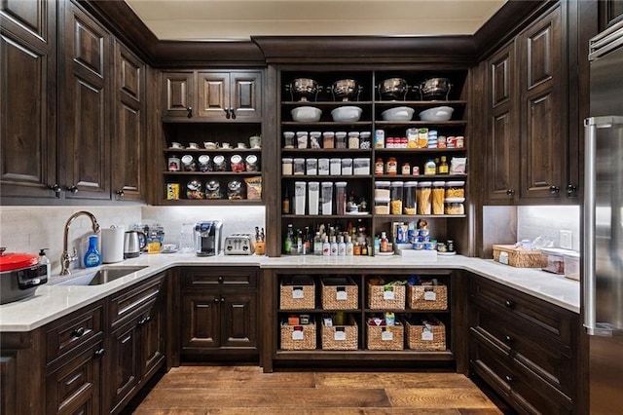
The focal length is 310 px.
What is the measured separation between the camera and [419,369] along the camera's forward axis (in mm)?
2598

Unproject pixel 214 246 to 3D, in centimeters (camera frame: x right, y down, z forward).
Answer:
(-87, 36, 283)

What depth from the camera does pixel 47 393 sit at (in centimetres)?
134

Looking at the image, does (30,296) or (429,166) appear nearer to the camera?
(30,296)

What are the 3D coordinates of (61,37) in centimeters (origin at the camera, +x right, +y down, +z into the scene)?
(-141, -96, 177)

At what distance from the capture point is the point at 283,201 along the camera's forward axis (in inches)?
116

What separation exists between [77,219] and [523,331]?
314 cm

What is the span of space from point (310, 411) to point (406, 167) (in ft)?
6.86

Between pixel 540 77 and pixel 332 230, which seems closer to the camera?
pixel 540 77

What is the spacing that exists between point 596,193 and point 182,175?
3.07 metres

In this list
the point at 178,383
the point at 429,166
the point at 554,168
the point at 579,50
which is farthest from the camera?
the point at 429,166

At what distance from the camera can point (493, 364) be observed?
7.09 ft

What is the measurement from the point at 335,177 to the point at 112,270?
1.91 meters

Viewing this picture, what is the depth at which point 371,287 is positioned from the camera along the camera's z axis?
2.59 m

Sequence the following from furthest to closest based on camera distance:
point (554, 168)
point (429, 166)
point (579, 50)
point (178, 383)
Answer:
1. point (429, 166)
2. point (178, 383)
3. point (554, 168)
4. point (579, 50)

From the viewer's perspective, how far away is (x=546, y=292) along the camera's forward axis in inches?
67.2

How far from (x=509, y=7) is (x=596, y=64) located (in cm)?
131

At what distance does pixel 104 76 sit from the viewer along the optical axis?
7.13 ft

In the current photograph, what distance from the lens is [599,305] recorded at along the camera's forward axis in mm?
1170

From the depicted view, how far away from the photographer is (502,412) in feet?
6.77

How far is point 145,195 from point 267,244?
1164 mm

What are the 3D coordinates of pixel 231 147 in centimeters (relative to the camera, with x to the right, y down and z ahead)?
(-76, -57, 298)

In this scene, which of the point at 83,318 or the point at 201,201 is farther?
the point at 201,201
